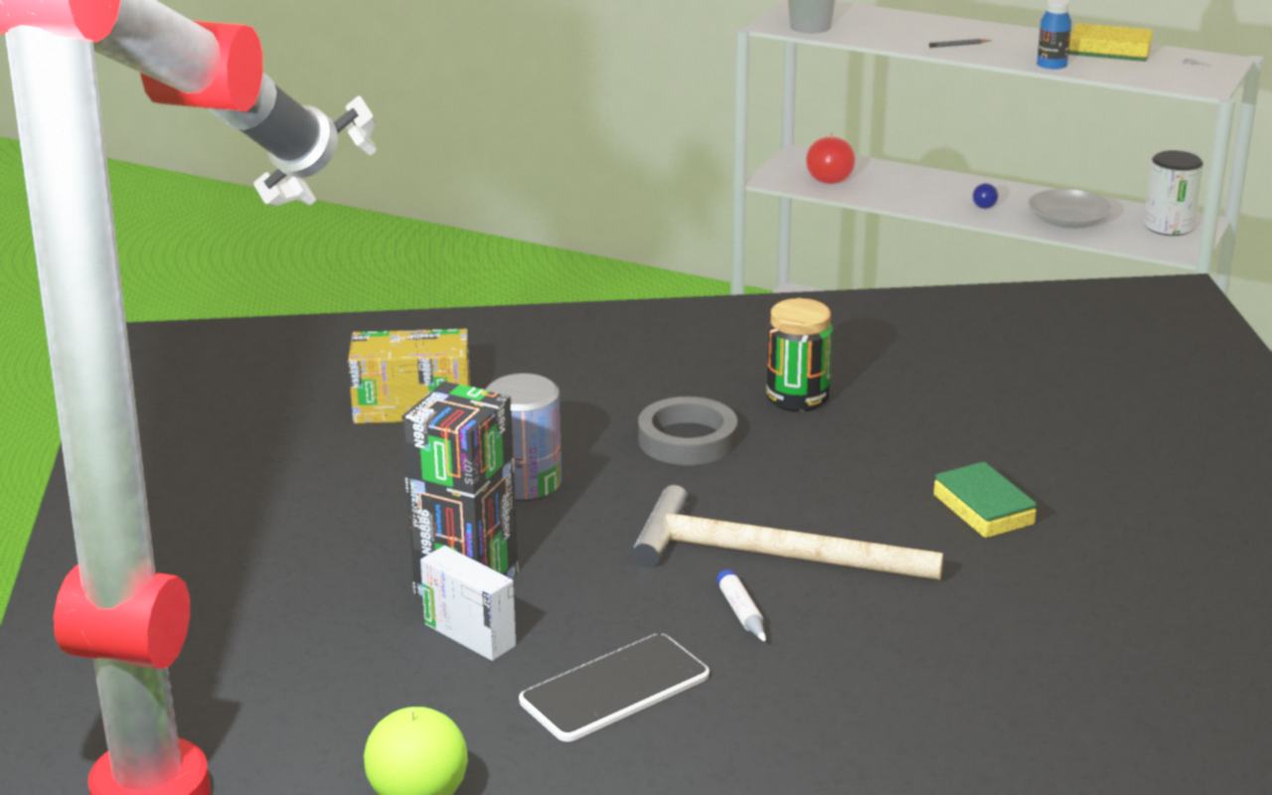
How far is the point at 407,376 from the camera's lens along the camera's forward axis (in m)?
2.112

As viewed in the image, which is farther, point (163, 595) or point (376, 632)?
point (376, 632)

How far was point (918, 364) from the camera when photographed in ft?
7.378

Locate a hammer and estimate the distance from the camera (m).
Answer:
(772,542), 1.887 m

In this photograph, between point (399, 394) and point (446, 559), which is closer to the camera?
point (446, 559)

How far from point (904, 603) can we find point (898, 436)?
313mm

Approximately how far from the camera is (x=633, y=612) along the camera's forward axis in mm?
1820

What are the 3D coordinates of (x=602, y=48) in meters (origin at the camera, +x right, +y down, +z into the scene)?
(-0.075, -0.788, 4.474)

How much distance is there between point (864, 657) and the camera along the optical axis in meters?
1.757

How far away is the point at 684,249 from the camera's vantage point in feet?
15.134

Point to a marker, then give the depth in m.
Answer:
[741, 602], 1.802 m

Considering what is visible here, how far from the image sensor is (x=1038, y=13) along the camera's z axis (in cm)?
398.7

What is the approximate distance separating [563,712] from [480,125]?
318.8 centimetres

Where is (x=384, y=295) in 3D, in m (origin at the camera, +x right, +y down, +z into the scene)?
(-0.577, -0.233, 4.542)

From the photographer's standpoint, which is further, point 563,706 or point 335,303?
point 335,303

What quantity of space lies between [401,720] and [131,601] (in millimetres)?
235

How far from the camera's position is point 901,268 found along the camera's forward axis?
437.9 cm

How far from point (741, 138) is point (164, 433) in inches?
49.05

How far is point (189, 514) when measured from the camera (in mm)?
1975
